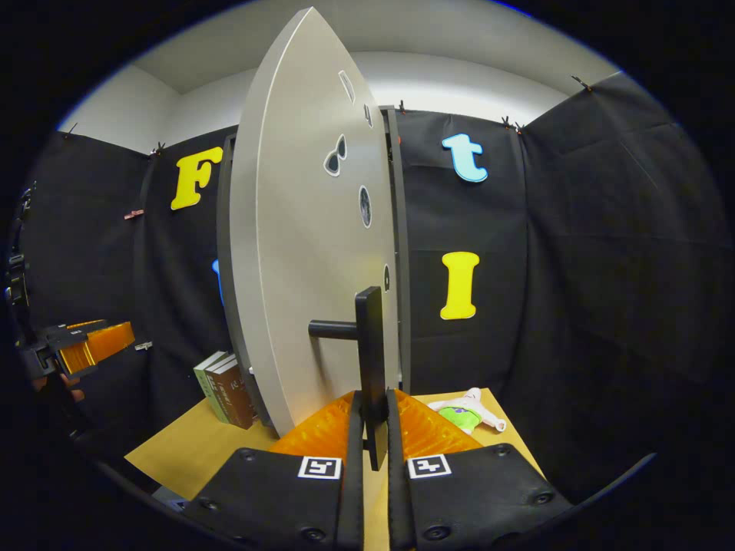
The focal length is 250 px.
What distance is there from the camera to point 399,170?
18.3 centimetres

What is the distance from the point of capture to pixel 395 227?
19.0 centimetres

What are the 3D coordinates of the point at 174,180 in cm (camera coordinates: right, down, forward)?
(-51.9, -29.4, 47.0)

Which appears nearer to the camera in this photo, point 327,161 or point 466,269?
point 327,161

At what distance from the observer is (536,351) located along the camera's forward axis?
1.198ft

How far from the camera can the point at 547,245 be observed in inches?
13.87

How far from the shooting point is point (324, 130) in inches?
3.69

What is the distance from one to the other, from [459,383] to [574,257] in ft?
1.120

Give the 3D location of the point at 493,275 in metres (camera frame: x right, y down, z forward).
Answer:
(0.228, 0.000, 0.408)

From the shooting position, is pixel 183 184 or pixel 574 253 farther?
pixel 183 184

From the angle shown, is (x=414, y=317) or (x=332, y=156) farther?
(x=414, y=317)

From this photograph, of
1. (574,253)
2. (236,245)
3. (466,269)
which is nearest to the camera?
(236,245)

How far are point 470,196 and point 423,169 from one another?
99mm

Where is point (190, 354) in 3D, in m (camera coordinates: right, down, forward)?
(-0.499, 0.246, 0.532)

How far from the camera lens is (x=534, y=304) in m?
0.384

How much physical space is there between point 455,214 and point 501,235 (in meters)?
0.099

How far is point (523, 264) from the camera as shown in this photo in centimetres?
40.7

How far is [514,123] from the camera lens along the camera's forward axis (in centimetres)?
39.0

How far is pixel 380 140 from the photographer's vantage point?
0.167m

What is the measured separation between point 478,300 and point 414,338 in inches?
5.47

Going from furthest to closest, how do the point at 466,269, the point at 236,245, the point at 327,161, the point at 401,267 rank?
1. the point at 466,269
2. the point at 401,267
3. the point at 327,161
4. the point at 236,245

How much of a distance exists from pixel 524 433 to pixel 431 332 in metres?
0.344

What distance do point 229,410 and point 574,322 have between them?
0.529 meters
